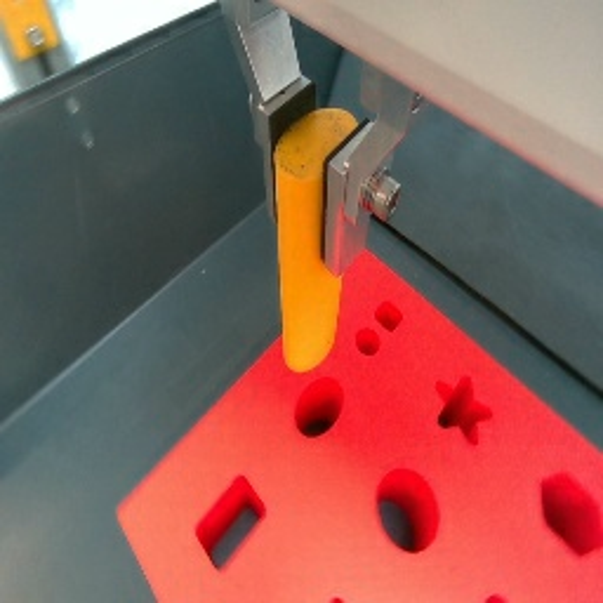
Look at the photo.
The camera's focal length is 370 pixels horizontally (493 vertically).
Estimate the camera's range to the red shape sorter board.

Approximately 22.3 cm

